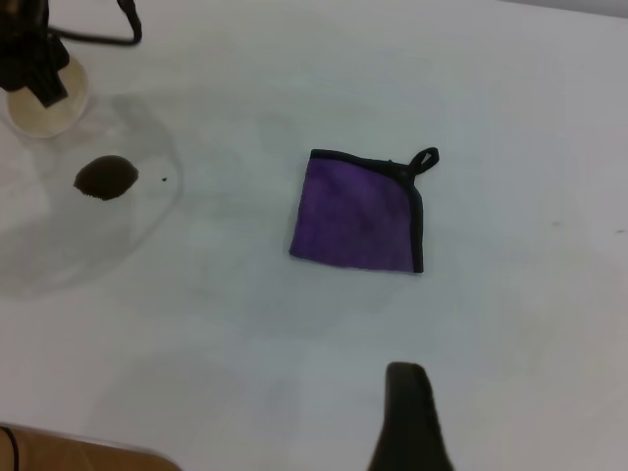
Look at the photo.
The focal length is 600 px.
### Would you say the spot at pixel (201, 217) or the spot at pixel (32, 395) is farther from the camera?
The spot at pixel (201, 217) is farther.

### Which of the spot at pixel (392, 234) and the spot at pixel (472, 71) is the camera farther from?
The spot at pixel (472, 71) is the more distant one.

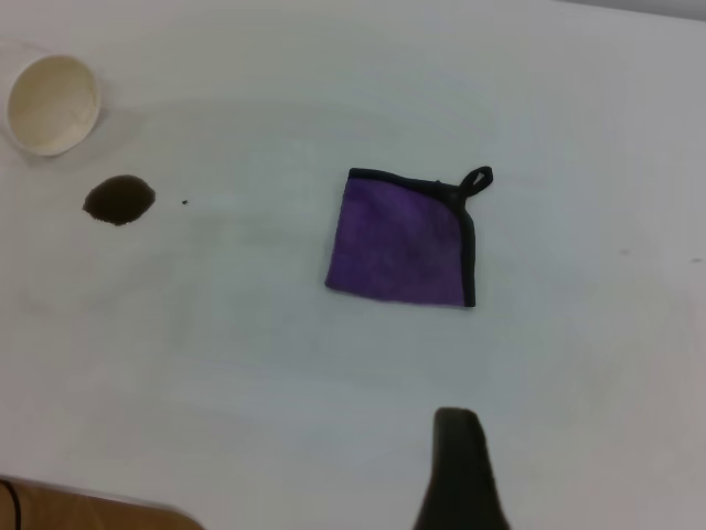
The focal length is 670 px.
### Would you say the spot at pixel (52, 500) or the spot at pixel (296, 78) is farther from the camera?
The spot at pixel (296, 78) is farther.

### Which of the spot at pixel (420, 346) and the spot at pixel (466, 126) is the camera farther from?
The spot at pixel (466, 126) is the more distant one.

